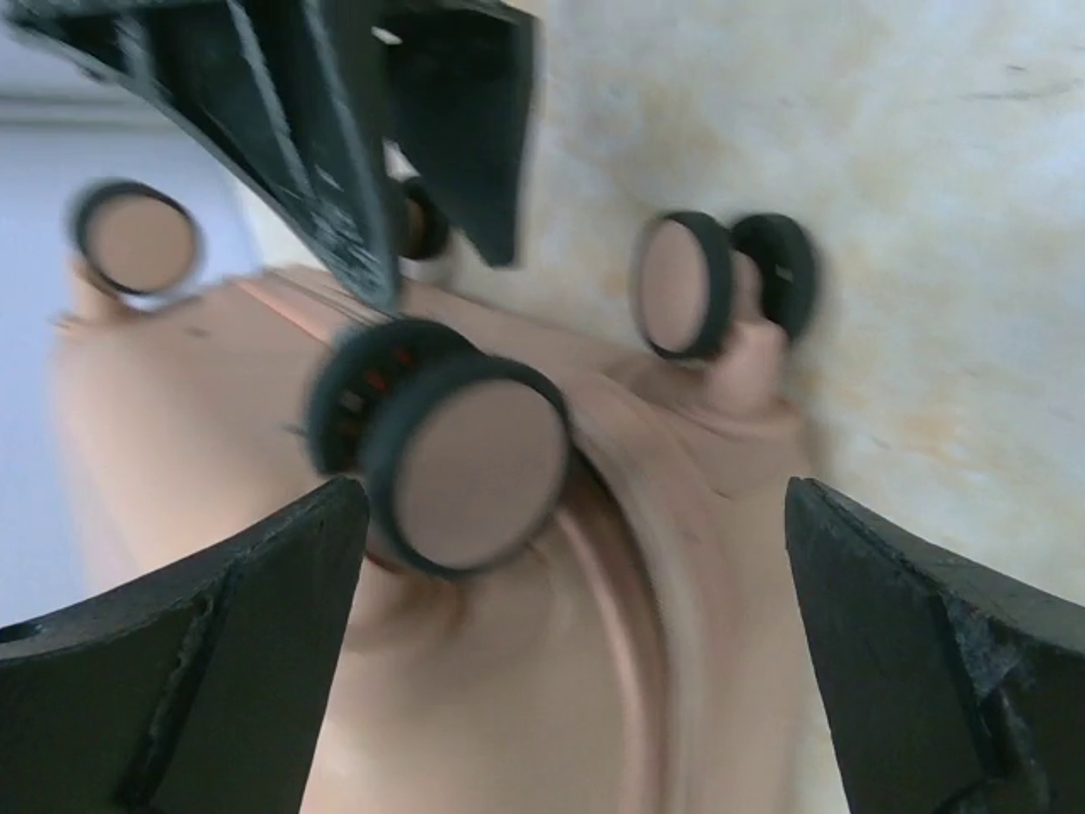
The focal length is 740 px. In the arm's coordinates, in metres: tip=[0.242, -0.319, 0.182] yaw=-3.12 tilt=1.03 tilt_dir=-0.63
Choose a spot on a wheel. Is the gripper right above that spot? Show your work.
Wheel: pixel (134, 229)
Where the gripper would land: (961, 372)
Gap right in the image ~ -0.321 m
Gap up in the image ~ 0.033 m
Image right, in the arm's axes = (cos(yaw), sin(yaw)) = (cos(-3.12), sin(-3.12)) = (-1.000, -0.022)
Image up, in the arm's axes = (-sin(yaw), cos(yaw)) = (0.022, -1.000)
Move = gap right * image right + gap up * image up = -0.321 * (-1.000, -0.022) + 0.033 * (0.022, -1.000) = (0.322, -0.026) m
Target = tip + move = (0.242, -0.319) + (0.322, -0.026) = (0.564, -0.345) m
Length of the move = sqrt(0.322**2 + (-0.026)**2) = 0.323 m
Lined up (within 0.02 m)? 0.323 >= 0.02, so no
